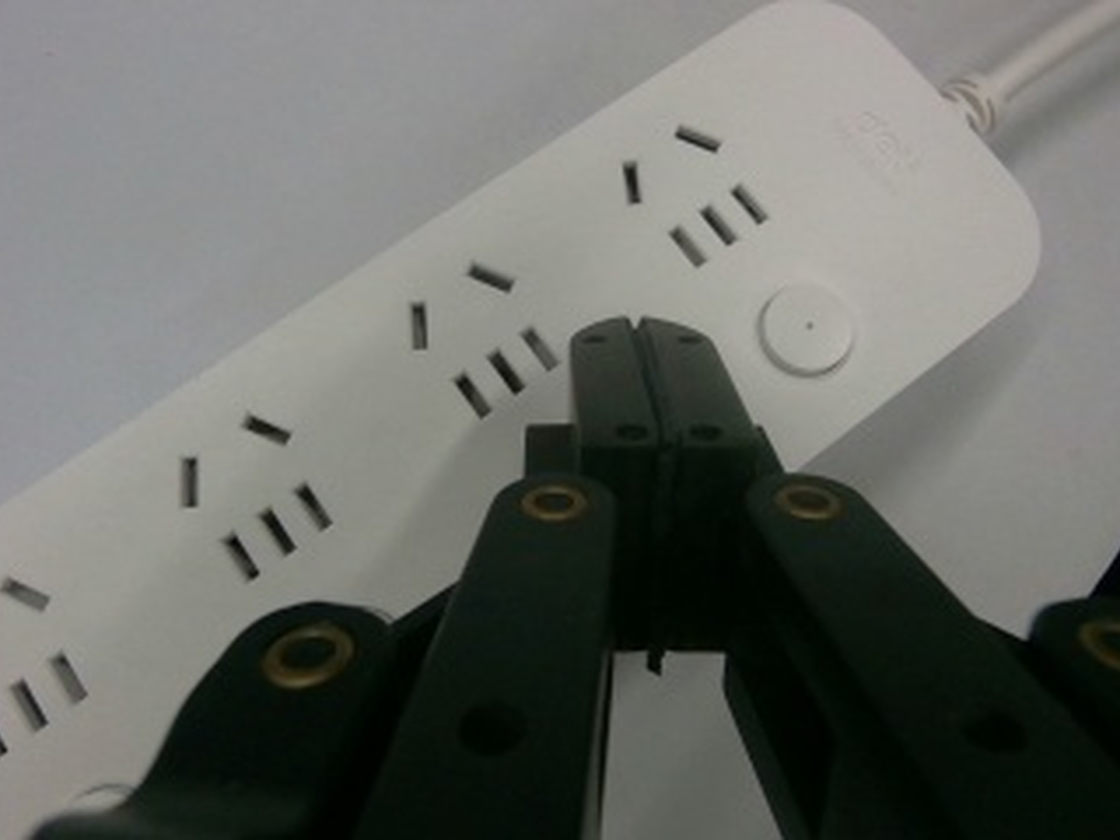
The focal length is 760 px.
the round button seen at 806,313 aperture needed (cm):
1.4
the power strip distance from lens (cm):
12.4
